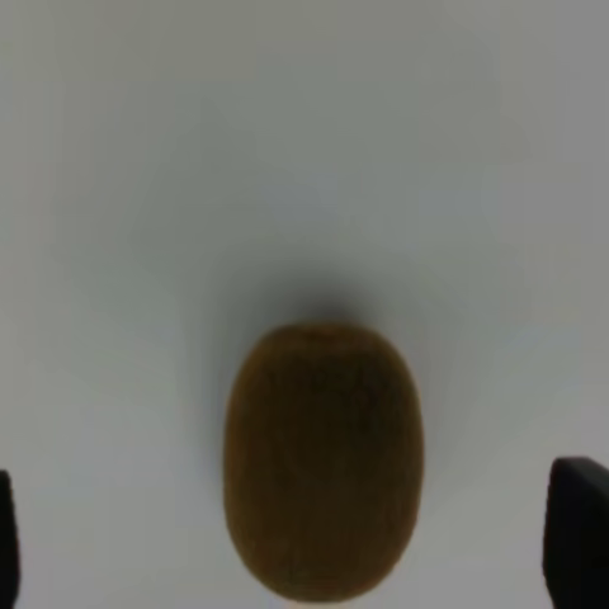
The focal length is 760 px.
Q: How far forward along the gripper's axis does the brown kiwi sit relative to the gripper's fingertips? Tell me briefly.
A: 7.4 centimeters ahead.
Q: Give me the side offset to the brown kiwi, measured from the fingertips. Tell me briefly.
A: Something like 1.3 centimeters right.
